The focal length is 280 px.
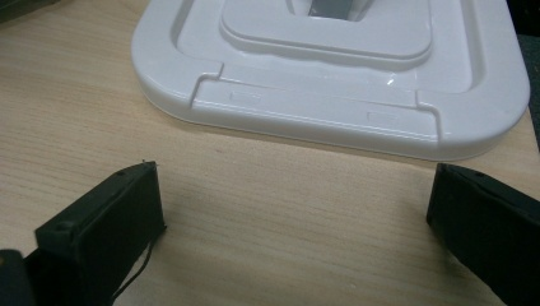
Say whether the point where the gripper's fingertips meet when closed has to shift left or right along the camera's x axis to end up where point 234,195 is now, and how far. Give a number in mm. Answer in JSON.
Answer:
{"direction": "left", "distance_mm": 21}

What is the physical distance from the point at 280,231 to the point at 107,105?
0.299 feet

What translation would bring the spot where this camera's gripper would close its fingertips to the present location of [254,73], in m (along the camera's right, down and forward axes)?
(-0.015, -0.039, 0.001)

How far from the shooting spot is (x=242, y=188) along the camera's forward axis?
0.333 feet

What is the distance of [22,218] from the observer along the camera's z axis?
3.80 inches

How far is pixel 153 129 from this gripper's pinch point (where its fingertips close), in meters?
0.059

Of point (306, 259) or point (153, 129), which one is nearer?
point (306, 259)

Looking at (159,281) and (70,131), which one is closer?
(159,281)

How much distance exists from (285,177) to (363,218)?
0.031 metres

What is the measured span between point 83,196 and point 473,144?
0.122 meters

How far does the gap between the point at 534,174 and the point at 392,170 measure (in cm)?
5.3

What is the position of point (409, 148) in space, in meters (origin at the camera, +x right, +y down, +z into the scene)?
(0.052, -0.002, 0.103)

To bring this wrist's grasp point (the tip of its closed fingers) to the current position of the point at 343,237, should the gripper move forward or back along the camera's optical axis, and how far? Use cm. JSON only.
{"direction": "back", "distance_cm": 1.9}

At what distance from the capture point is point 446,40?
12.7cm

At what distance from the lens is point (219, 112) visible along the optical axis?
10.6 cm

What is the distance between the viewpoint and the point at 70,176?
104 millimetres

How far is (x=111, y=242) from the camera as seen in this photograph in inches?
2.40

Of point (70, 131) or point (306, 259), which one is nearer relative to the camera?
point (306, 259)

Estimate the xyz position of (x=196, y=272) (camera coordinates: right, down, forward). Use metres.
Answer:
(-0.023, 0.038, 0.088)

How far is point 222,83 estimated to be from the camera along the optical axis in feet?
0.361

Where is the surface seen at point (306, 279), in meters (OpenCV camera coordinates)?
(0.012, 0.040, 0.087)

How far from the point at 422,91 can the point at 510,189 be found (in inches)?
2.13

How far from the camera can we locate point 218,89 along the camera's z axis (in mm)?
109

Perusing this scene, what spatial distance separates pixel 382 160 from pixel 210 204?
2.64 inches

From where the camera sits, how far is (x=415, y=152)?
10.3 cm
